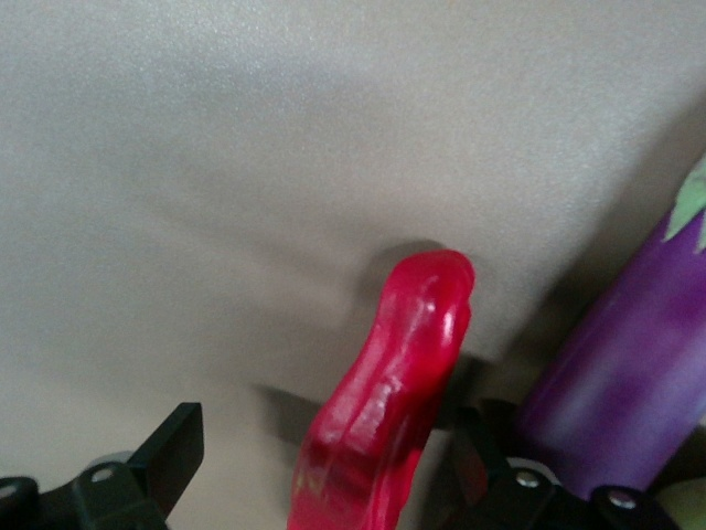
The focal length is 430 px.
Input: Per the end effector's camera, does it need to go up or down to point at the chili pepper near <386, 410>? Tell me briefly.
Output: Looks like up.
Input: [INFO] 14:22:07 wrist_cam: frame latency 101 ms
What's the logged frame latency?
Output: 101 ms
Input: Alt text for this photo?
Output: A shiny red pepper and a purple eggplant lie on a pale surface near black gripper fingers.
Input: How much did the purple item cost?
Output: Can't tell from the photo
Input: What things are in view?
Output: Red pepper, eggplant, black gripper fingers, pale surface
